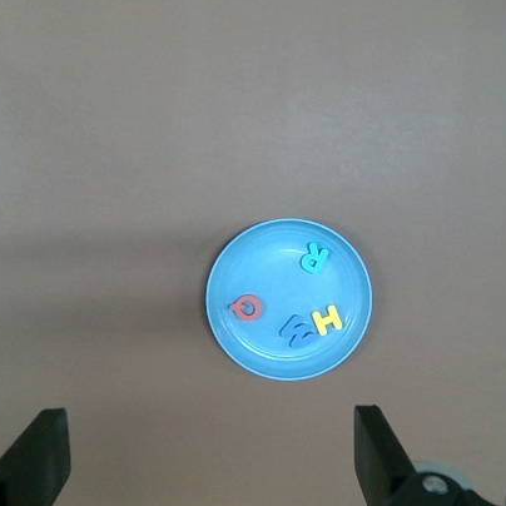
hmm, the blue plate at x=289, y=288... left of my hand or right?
right
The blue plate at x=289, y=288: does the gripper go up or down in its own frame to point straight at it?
down
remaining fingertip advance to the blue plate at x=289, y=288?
42.8cm
